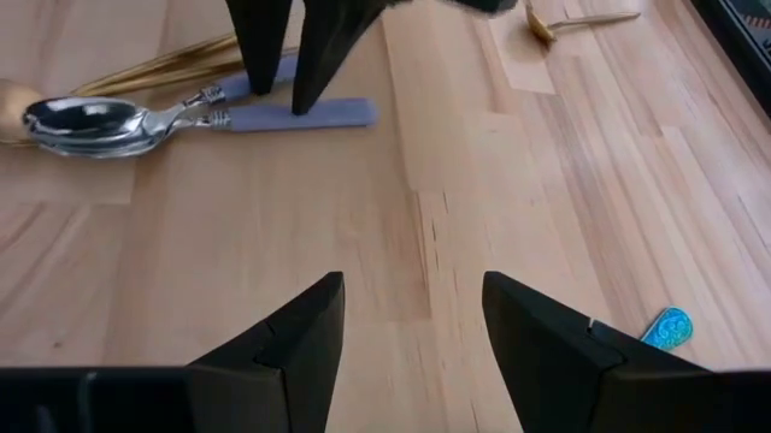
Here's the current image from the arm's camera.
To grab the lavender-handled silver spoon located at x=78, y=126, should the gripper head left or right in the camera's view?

left

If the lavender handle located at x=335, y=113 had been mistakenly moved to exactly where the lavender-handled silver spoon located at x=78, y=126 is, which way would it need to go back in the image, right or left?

right

